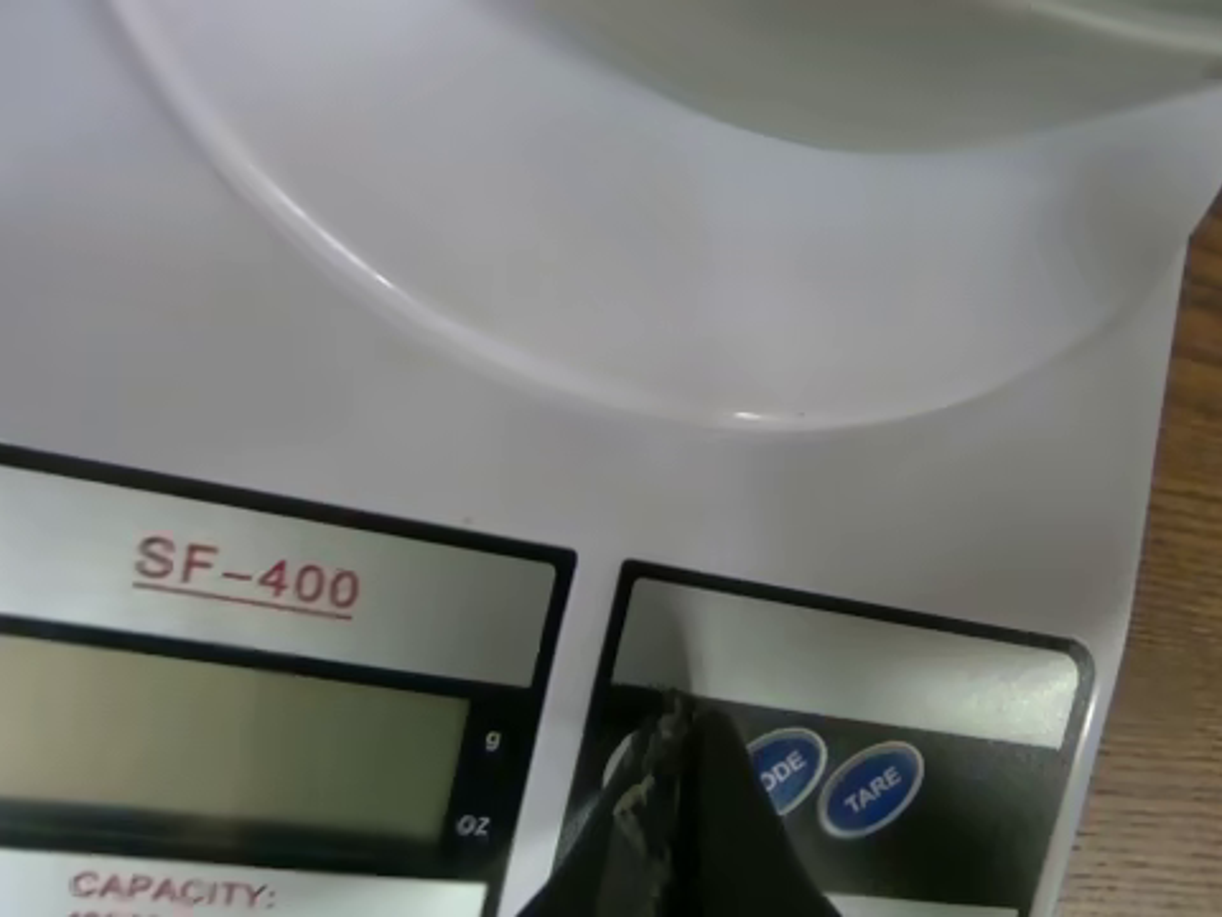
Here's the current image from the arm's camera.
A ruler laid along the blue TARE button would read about 16 mm.
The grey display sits 90 mm from the camera.
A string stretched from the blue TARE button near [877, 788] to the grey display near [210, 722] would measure 81 mm.
